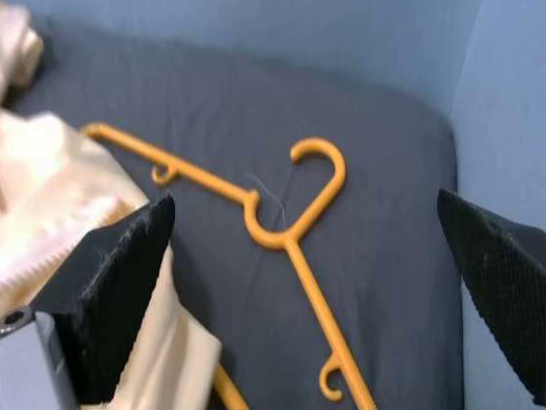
hey which is further back, the spot at [276, 174] or the spot at [410, 65]
Answer in a sentence. Answer: The spot at [410, 65] is farther.
Report the point-to-point distance between the spot at [410, 65] and the spot at [533, 152]. [millimeters] Tell me briefly. Answer: Around 283 millimeters, point to point.
What's the range from the camera to the spot at [476, 45]? [millimeters] Tell me briefly. Answer: Roughly 346 millimeters.
does the spot at [437, 112] exceed 700 millimeters in distance from the camera
Write 1 for yes and 0 for no. Answer: 0
how far away is the spot at [176, 95] from the camera in this shot
[millimeters] Answer in a sentence. Answer: The depth is 448 millimeters.
